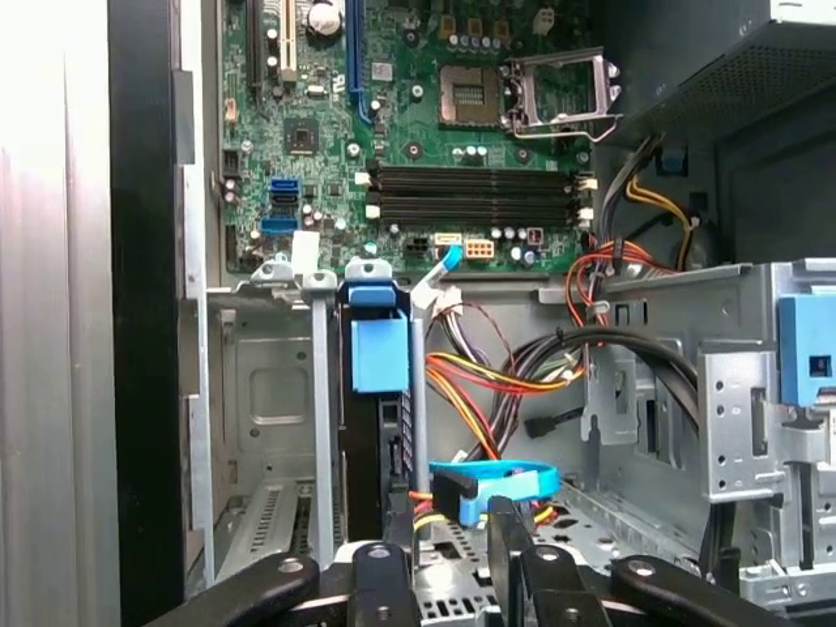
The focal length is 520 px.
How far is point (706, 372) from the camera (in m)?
0.207
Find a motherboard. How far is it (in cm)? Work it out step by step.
Pixel: (370, 143)
Edge pixels: (222, 137), (583, 137)
Apparent size = 583 - 222 = 361 px
True size ≈ 23.4 cm
Depth = focal length × true size / apparent size = 520 × 23.4 / 361 = 33.7 cm
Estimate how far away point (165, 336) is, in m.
0.162
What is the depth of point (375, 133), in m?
0.331
